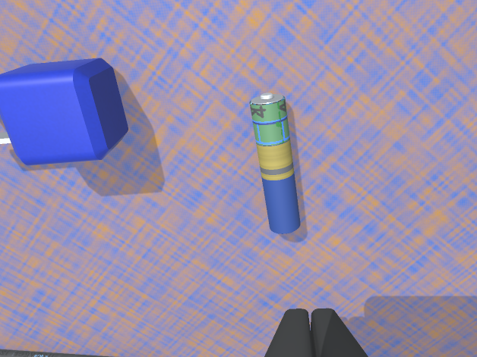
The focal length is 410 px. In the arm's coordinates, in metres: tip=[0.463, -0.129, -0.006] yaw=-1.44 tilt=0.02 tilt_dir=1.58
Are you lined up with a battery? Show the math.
Battery: pixel (276, 161)
Where the gripper would land: (301, 239)
Gap right in the picture ≈ -0.009 m
Gap up in the picture ≈ 0.034 m
Picture right, in the arm's axes = (cos(yaw), sin(yaw)) = (cos(-1.44), sin(-1.44)) = (0.130, -0.991)
Picture up, in the arm's axes = (-sin(yaw), cos(yaw)) = (0.991, 0.130)
Move = gap right * picture right + gap up * picture up = -0.009 * (0.130, -0.991) + 0.034 * (0.991, 0.130) = (0.033, 0.013) m
Goal = tip + move = (0.463, -0.129) + (0.033, 0.013) = (0.496, -0.116) m
Distance to move = sqrt(0.033^2 + 0.013^2) = 0.035 m
Lined up (within 0.02 m)? 0.035 >= 0.02, so no
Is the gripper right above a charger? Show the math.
Charger: pixel (55, 111)
Where the gripper would land: (301, 239)
Gap right in the picture ≈ -0.065 m
Gap up in the picture ≈ 0.054 m
Picture right, in the arm's axes = (cos(yaw), sin(yaw)) = (cos(-1.44), sin(-1.44)) = (0.130, -0.991)
Picture up, in the arm's axes = (-sin(yaw), cos(yaw)) = (0.991, 0.130)
Move = gap right * picture right + gap up * picture up = -0.065 * (0.130, -0.991) + 0.054 * (0.991, 0.130) = (0.045, 0.071) m
Goal = tip + move = (0.463, -0.129) + (0.045, 0.071) = (0.508, -0.058) m
Distance to move = sqrt(0.045^2 + 0.071^2) = 0.084 m
Lined up (within 0.02 m)? 0.084 >= 0.02, so no
